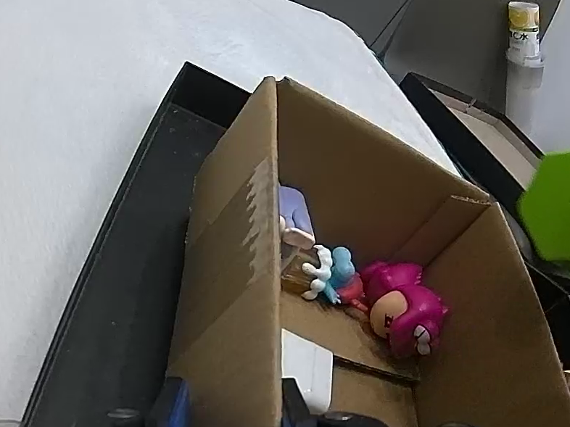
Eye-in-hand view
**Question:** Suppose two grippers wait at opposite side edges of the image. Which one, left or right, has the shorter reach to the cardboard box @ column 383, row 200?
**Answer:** right

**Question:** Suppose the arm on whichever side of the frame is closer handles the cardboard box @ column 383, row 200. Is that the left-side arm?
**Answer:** no

